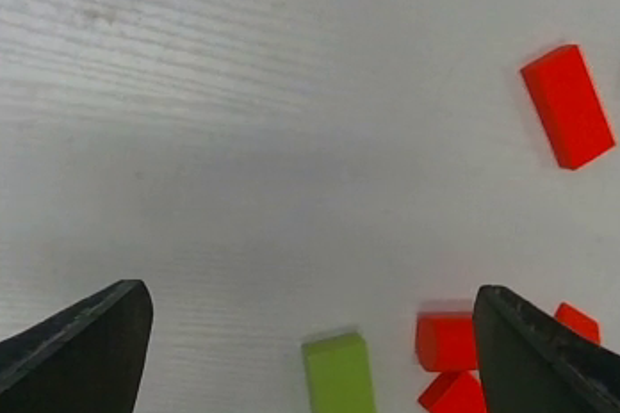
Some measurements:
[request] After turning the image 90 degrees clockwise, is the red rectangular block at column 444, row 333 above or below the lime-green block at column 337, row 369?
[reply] below
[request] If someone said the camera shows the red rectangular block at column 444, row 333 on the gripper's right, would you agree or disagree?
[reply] agree
